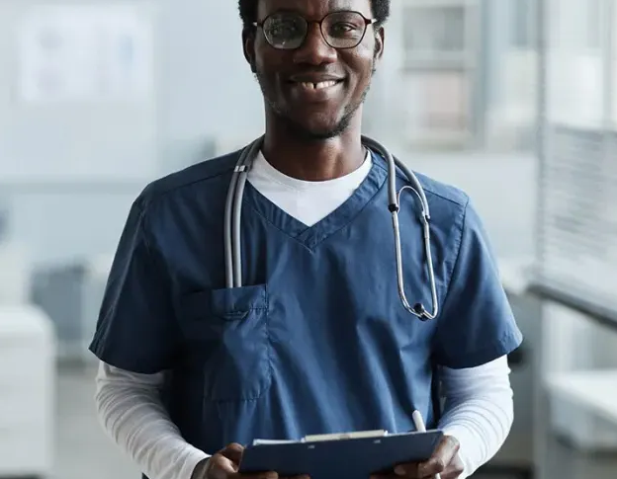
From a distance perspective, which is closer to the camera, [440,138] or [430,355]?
[430,355]

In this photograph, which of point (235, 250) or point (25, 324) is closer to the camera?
point (235, 250)

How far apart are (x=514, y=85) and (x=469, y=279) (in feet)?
18.8

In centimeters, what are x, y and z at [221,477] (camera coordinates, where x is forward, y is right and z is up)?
(132, -9, -24)

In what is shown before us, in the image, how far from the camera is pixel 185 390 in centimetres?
147

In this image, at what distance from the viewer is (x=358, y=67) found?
4.58 ft

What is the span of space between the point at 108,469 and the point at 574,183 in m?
2.46

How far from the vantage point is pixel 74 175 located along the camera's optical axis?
24.1ft

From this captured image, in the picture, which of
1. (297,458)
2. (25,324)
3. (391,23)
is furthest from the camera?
(391,23)

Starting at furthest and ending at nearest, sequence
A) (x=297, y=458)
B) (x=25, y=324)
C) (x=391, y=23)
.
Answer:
(x=391, y=23) → (x=25, y=324) → (x=297, y=458)

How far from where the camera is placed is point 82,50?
736 cm

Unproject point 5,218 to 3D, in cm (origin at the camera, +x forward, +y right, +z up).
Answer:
(584, -133, 9)

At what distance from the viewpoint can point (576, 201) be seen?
339 centimetres

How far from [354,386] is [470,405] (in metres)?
0.16

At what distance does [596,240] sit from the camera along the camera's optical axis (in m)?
3.29

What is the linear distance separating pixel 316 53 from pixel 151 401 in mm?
442

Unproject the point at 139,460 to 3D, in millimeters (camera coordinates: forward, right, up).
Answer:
(1460, -184, -242)

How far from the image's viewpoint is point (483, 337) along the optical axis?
1.50 m

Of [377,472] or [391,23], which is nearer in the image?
[377,472]

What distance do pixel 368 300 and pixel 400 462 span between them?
18 centimetres

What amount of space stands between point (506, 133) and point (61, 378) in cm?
268

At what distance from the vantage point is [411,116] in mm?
7271

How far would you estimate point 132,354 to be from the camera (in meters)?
1.46
